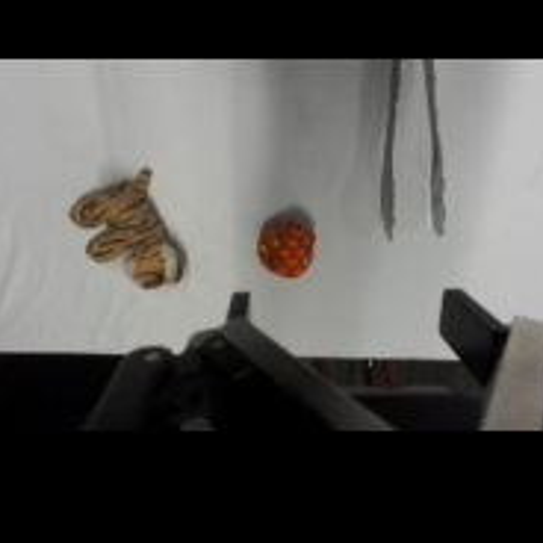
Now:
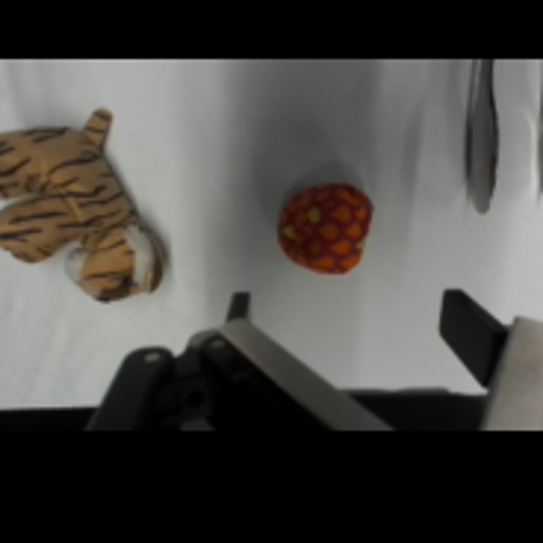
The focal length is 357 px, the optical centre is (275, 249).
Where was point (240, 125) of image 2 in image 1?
[233, 179]
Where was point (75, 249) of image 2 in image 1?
[128, 255]
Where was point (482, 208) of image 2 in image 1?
[389, 238]
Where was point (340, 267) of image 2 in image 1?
[292, 274]
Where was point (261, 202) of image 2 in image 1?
[246, 227]
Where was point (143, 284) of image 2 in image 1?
[170, 278]
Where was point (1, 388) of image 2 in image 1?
[76, 339]
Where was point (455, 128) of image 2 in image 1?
[374, 184]
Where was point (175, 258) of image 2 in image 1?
[191, 262]
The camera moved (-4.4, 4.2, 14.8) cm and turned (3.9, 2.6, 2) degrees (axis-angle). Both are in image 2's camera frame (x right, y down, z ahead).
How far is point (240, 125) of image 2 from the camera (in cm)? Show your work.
Same point in image 1: (233, 179)
Lens distortion: small
Without the rotation = (233, 179) rotated by (-3.9, -2.6, -2) degrees = (215, 205)
Parallax in y = 205 − 125 = 80 px
Pixels from centre = 205 − 249 = -44 px
Depth = (focal length × move down − pixels from centre × move ahead) / parallax = (357 × 4.2 − (-44) × 14.8) / 80 = (1499.4 − (-651.2)) / 80 = 2150.6 / 80 = 26.9 cm
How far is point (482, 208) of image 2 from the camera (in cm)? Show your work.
Same point in image 1: (389, 238)
Lens distortion: small
Without the rotation = (389, 238) rotated by (-3.9, -2.6, -2) degrees = (371, 259)
Parallax in x = 371 − 482 = -111 px
Pixels from centre = 371 − 275 = 96 px
Depth = (focal length × move right − pixels from centre × move ahead) / parallax = (357 × (-4.4) − 96 × 14.8) / (-111) = (-1570.8 − 1420.8) / (-111) = -2991.6 / (-111) = 27.0 cm
